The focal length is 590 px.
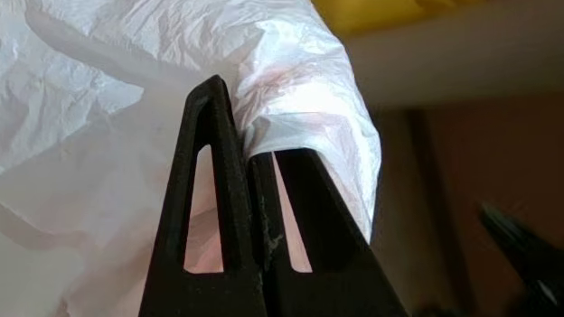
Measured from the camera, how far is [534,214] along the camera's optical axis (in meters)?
1.342

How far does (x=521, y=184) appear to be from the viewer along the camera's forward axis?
134.1cm

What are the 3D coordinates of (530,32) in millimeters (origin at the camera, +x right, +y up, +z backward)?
(317, 167, -820)

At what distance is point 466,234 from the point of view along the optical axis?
1.505 metres

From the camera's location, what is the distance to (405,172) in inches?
58.75

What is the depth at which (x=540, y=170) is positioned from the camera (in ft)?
4.236

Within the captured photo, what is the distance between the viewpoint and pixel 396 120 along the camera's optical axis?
4.786 feet

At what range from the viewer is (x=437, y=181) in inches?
59.43

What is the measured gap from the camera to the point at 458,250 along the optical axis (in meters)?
1.548

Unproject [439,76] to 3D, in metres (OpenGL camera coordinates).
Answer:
(0.235, 0.127, -0.945)

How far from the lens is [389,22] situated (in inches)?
39.02

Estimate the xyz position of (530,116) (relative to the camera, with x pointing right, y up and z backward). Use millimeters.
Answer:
(484, 86, -1264)
